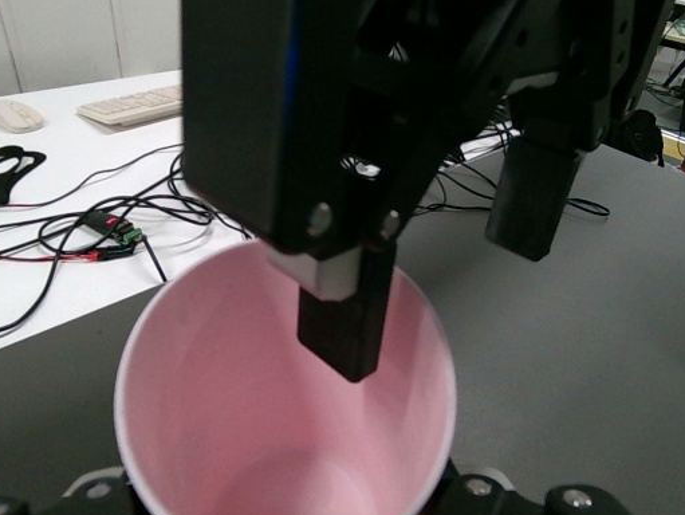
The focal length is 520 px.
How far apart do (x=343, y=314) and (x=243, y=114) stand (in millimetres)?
58

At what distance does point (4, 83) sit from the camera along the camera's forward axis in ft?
6.043

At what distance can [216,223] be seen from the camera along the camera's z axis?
71.0 centimetres

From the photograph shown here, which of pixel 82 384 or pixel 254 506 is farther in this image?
pixel 82 384

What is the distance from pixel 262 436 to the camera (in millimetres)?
184

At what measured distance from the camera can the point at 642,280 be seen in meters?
0.698

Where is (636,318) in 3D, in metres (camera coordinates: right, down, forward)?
(0.355, 0.074, 0.633)

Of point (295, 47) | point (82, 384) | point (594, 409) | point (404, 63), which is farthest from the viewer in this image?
point (594, 409)

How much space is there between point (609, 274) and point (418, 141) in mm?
686

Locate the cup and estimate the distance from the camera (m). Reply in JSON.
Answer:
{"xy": [232, 443], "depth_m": 0.175}

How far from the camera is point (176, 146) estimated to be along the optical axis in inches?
34.99

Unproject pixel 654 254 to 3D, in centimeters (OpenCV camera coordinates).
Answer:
(45.2, -0.5, 75.9)

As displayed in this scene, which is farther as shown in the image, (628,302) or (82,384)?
(628,302)

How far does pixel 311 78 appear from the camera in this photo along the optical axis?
90 mm

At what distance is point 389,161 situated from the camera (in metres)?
0.113

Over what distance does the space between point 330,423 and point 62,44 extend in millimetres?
2200

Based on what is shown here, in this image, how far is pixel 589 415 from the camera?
504 mm

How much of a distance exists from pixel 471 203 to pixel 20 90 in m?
1.839
